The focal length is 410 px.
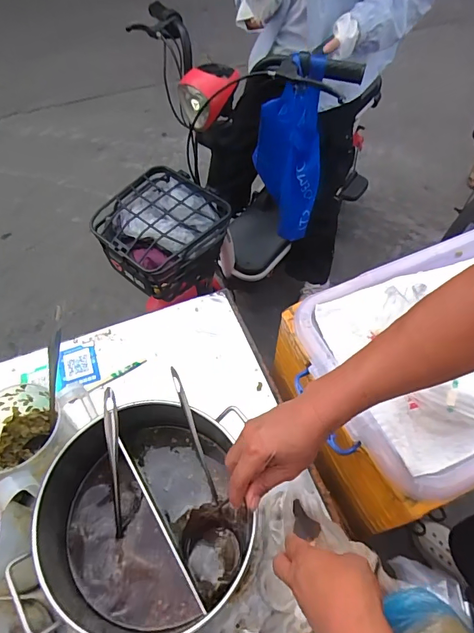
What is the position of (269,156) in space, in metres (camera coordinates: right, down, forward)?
(0.091, -0.454, 1.166)

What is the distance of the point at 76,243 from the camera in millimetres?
2021

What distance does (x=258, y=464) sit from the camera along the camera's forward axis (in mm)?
459

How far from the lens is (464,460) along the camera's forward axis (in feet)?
1.953

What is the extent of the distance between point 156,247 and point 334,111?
0.687m

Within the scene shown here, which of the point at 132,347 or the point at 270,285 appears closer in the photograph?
the point at 132,347

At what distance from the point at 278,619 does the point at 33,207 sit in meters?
2.071

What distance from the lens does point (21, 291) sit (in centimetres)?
185.9

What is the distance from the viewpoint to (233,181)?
63.85 inches

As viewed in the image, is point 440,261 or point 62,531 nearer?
point 62,531

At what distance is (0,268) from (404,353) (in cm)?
193.0

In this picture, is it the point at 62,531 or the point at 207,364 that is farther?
the point at 207,364

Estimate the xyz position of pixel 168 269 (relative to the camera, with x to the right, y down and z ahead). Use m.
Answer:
(-0.173, -0.118, 1.031)

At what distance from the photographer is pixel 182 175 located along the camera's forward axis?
1151 mm

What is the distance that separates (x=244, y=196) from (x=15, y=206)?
1.172m

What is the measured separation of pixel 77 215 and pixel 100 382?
1.590m

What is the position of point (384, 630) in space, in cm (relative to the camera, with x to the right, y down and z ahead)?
(11.9, 25.3, 33.9)

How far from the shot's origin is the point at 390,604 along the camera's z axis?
0.412 metres

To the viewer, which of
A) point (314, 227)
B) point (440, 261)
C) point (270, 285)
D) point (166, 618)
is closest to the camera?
point (166, 618)

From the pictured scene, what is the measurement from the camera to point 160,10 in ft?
3.524

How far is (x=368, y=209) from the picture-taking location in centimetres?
205.0

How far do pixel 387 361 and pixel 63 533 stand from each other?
21.49 inches

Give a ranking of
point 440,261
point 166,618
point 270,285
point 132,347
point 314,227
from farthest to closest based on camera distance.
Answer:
point 270,285 > point 314,227 > point 132,347 > point 440,261 > point 166,618
